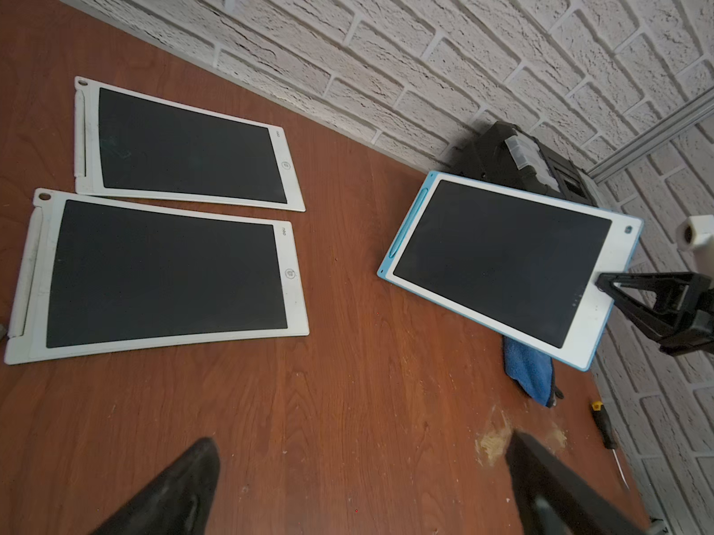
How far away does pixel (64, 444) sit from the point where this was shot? 233 millimeters
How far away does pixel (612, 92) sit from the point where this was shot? 585 millimeters
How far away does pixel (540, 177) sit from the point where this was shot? 512 millimeters
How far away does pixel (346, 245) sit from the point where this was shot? 462 millimeters
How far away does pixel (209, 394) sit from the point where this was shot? 293 millimeters
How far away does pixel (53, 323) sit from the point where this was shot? 260 millimeters
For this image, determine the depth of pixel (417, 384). 419 millimeters
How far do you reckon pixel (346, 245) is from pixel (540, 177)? 355 millimeters
